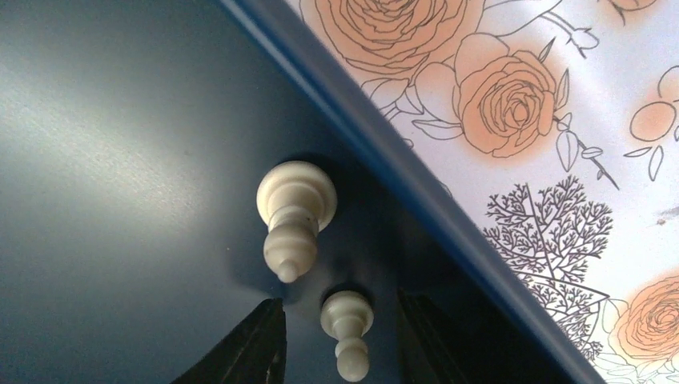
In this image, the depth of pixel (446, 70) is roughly 8.4 cm.
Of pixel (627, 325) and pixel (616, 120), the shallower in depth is pixel (616, 120).
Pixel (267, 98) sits 8.1 cm from the camera.
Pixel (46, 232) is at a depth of 9.0 cm.
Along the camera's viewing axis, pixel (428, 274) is 10.4 cm out.
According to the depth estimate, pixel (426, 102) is 8.6 cm from the camera.
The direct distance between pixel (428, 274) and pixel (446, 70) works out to 5.8 cm.
